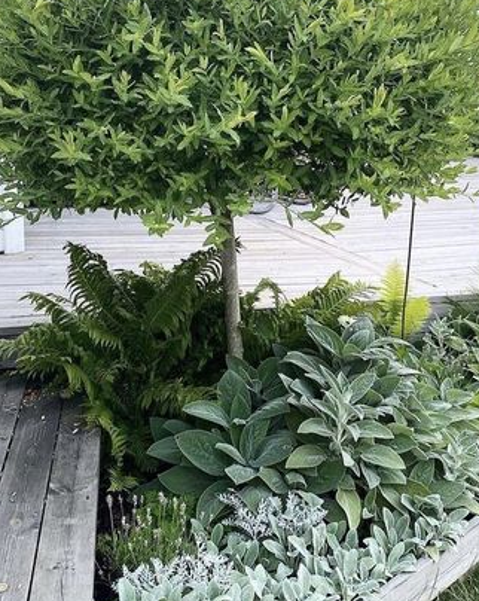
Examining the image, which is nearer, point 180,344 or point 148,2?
point 148,2

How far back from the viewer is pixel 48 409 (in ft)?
8.98

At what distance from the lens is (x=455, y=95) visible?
1.98m

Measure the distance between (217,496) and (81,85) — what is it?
1.13 meters

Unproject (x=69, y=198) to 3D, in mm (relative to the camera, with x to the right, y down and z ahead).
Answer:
(-458, -276, 2182)

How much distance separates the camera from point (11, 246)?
454cm

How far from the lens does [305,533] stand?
7.03ft

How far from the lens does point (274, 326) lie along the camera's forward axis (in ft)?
9.37

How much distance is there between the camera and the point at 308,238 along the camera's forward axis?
5.17 meters

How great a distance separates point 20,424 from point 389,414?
3.88 feet

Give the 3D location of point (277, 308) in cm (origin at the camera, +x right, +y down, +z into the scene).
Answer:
(14, 3, 297)

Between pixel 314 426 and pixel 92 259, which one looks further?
pixel 92 259

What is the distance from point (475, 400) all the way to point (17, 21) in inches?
76.4

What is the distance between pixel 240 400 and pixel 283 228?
3397 mm

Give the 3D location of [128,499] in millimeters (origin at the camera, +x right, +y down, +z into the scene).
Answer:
(-341, 615, 2507)

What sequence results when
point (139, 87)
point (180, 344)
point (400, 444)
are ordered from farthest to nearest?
point (180, 344) > point (400, 444) > point (139, 87)

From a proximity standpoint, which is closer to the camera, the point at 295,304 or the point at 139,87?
the point at 139,87

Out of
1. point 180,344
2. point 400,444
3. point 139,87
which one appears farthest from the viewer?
point 180,344

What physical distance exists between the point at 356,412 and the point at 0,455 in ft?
3.49

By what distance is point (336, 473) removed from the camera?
220 centimetres

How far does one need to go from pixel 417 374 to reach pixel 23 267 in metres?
2.40

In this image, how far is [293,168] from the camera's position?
2.08 meters

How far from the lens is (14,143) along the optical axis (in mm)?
1976
